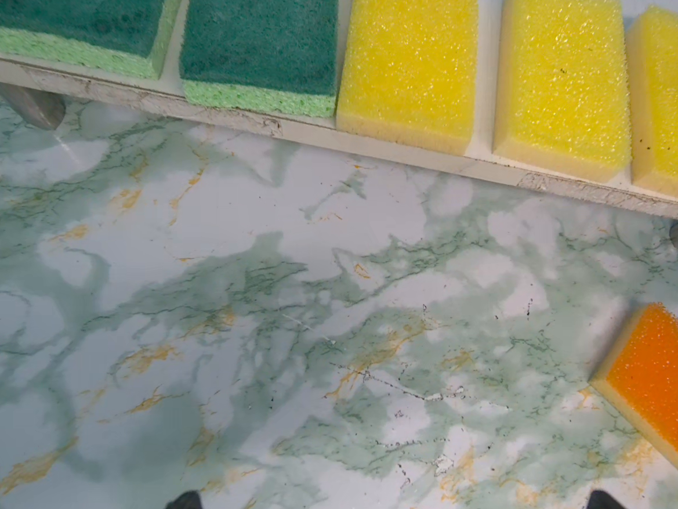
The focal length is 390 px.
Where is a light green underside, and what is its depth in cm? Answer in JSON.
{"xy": [203, 93], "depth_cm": 18.1}
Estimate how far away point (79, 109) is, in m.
0.244
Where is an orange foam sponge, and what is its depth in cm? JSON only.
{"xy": [663, 379], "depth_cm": 25.0}
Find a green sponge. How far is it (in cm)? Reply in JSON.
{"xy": [257, 60], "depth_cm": 17.9}
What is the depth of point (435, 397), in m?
0.239
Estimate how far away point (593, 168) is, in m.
0.211
